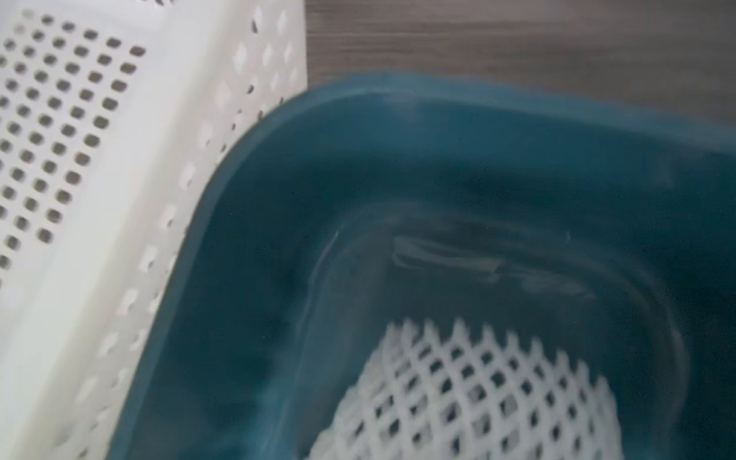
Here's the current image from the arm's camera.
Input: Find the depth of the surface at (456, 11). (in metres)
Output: Roughly 0.199 m
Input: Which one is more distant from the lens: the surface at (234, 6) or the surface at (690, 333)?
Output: The surface at (690, 333)
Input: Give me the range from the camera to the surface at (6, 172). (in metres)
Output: Roughly 0.209 m
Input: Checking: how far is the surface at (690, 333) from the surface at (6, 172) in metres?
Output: Roughly 0.304 m
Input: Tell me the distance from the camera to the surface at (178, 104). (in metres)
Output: Roughly 0.093 m
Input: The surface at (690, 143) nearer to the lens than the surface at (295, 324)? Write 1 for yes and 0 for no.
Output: 1
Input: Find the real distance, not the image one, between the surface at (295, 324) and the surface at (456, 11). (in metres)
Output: Roughly 0.154 m
